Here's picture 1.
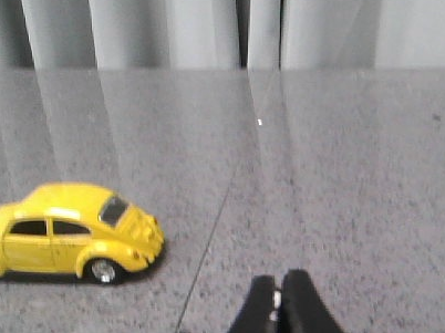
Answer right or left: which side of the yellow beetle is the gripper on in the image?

right

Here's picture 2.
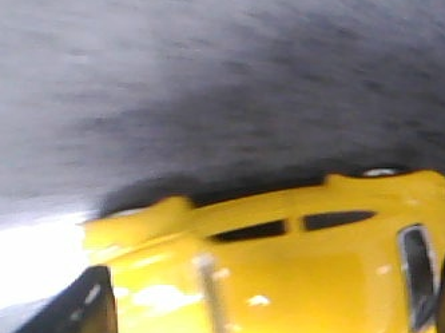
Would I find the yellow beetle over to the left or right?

right

